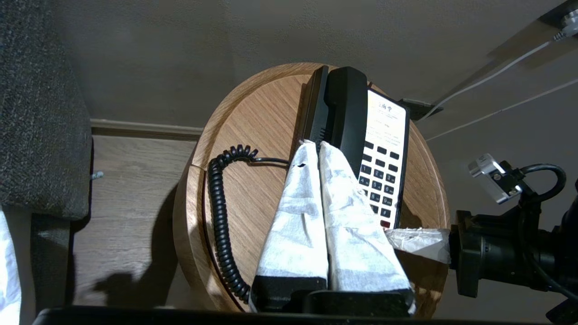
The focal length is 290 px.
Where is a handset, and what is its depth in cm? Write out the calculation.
Pixel: (346, 89)
Endpoints: (327, 121), (366, 122)
Size in pixels = √((366 - 327)² + (122 - 121)²) = 39 px
True size ≈ 4.7 cm
Depth = focal length · true size / size in pixels = 290 · 4.7 / 39 = 34.9 cm
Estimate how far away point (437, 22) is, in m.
0.508
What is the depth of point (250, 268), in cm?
32.2
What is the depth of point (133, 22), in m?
0.425
